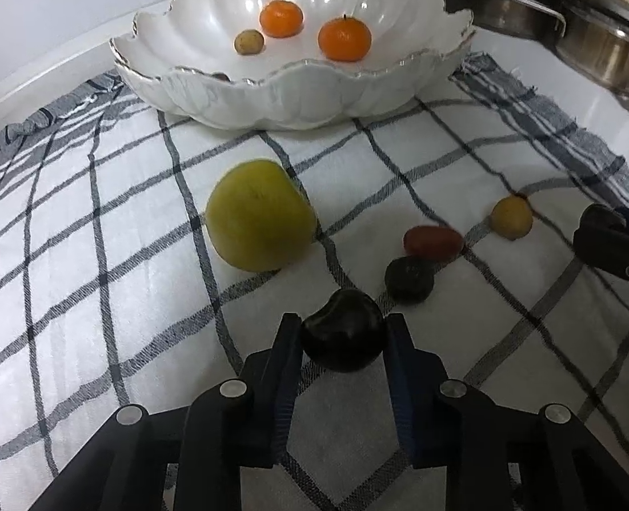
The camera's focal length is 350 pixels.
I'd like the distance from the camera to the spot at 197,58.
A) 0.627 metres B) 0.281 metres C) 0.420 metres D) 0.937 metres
B
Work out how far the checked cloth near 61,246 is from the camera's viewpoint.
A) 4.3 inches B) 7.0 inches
B
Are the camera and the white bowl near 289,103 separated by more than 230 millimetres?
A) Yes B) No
B
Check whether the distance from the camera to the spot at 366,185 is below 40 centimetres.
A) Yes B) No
A
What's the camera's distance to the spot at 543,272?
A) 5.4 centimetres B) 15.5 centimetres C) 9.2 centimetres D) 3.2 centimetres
B
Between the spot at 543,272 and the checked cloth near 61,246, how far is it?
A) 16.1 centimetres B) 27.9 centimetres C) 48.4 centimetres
B
